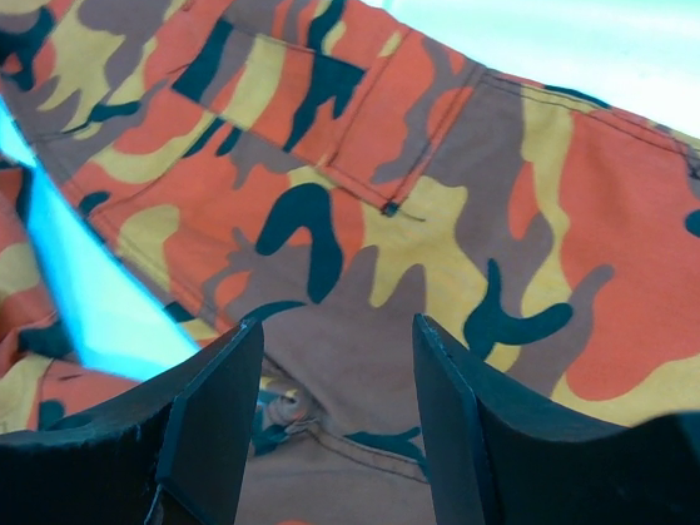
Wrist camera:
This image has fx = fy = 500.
Please identify which of point column 229, row 340 and point column 619, row 147 is nearest the camera. Answer in a sentence. Point column 229, row 340 is in front.
Determine whether point column 367, row 110 is positioned farther from the camera than point column 89, row 426. yes
What's the depth of point column 473, row 218 in this frame (mm)? Answer in a sentence. I'd say 291 millimetres.
So how far away from us is point column 127, row 182 in this picture (mm)? Tell me briefly. Depth: 360 millimetres.
How far is point column 204, row 485 from me, looking through this camera (mm)? Tell me briefly. About 90 millimetres.
